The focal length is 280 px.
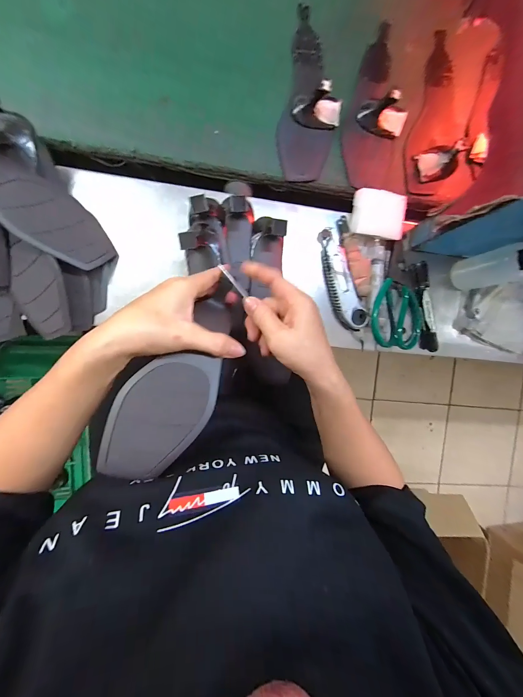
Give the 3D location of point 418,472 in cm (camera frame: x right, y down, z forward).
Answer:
(75.4, 59.4, 132.8)

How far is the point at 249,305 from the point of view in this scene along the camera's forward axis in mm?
299

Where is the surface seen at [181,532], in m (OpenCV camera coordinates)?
(-0.058, 0.133, 0.200)

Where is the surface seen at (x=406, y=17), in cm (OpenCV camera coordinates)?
(22.0, -50.4, 42.1)

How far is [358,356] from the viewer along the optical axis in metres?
1.248

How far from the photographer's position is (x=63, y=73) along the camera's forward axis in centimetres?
35.0

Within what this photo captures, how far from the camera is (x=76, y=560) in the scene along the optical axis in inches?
7.24

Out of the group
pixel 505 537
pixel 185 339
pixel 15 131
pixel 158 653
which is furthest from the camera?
pixel 505 537

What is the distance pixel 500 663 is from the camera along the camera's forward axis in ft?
0.579

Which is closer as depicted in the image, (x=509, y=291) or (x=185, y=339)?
(x=185, y=339)

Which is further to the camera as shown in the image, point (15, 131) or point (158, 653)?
point (15, 131)

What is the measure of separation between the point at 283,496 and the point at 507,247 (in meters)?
0.432

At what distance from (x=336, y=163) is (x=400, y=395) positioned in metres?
1.313

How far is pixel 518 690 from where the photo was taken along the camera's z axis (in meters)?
0.166

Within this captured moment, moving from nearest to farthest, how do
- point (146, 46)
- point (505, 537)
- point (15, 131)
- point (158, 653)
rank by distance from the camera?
point (158, 653) < point (15, 131) < point (146, 46) < point (505, 537)

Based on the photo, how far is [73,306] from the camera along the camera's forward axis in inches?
13.63

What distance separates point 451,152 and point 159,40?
44.1 cm

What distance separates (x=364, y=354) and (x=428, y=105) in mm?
938

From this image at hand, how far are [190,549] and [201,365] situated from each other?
146 mm

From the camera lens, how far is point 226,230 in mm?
377

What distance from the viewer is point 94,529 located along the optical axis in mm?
198

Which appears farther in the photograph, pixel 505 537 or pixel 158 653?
pixel 505 537

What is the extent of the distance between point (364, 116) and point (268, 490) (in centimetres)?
51.8
